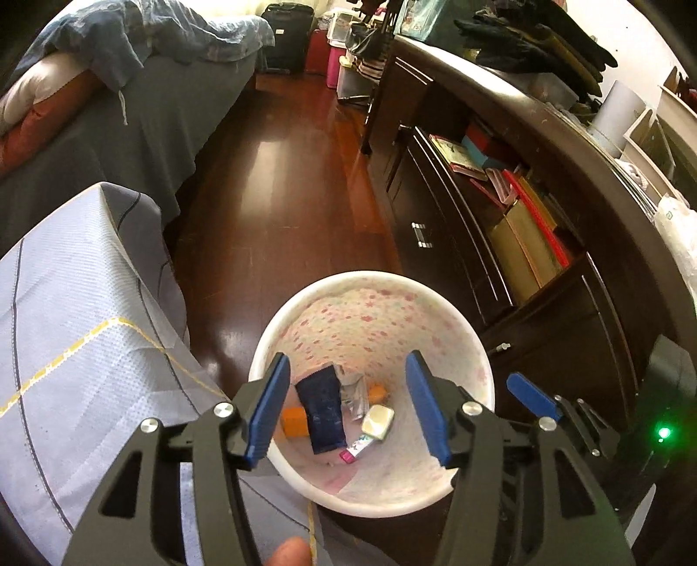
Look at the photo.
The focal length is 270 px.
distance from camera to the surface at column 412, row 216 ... 28.6 in.
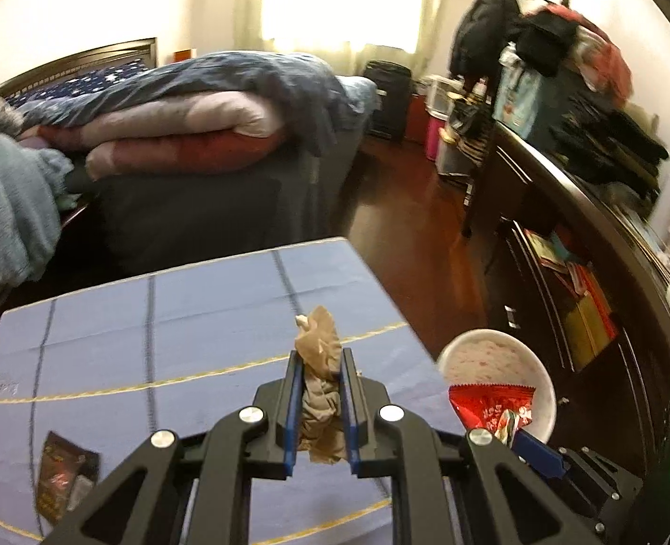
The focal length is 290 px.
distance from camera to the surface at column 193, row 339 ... 10.3 in.
